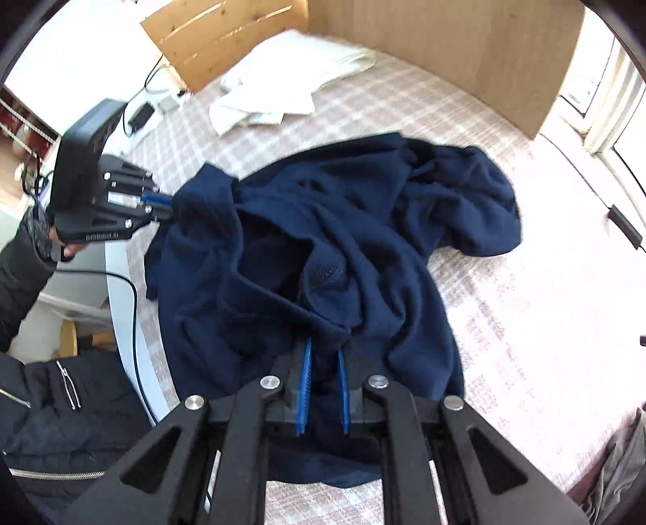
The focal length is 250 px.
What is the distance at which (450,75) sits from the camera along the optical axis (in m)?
0.27

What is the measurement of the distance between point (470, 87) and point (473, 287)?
286 mm

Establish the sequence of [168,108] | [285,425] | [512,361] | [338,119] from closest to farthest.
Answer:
[285,425] < [512,361] < [338,119] < [168,108]

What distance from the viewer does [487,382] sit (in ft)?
0.62

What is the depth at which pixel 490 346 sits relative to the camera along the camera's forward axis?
20.0 centimetres

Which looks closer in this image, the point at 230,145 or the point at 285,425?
the point at 285,425

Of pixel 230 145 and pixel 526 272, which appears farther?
pixel 230 145

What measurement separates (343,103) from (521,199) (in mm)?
297

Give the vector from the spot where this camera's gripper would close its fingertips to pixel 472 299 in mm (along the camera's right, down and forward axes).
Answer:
(146, -6, 89)

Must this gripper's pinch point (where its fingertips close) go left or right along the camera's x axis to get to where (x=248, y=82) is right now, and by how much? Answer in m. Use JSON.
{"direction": "left", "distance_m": 0.141}

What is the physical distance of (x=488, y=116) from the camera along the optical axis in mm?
265

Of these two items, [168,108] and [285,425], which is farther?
[168,108]

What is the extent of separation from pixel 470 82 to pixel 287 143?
0.29 metres

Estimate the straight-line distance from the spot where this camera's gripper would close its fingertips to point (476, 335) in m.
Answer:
0.17

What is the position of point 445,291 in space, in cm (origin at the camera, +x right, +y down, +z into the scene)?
(11.9, 2.3, 22.7)

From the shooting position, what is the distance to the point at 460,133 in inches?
10.80

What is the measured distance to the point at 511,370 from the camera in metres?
0.19

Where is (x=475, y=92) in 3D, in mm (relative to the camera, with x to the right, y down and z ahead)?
(214, -250, 240)

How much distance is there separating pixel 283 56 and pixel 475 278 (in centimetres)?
51.9

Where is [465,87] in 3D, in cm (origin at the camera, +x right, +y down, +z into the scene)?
(20.7, -26.7, 25.1)

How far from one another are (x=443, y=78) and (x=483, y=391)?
0.44 m

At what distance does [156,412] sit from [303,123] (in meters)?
0.47

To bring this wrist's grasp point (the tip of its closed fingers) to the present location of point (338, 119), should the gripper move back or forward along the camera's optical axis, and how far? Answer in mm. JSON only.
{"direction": "forward", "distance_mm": 196}

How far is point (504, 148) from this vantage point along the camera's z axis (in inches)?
9.95

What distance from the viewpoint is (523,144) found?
24.6 centimetres

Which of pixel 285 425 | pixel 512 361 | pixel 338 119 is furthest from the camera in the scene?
pixel 338 119

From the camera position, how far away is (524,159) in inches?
9.52
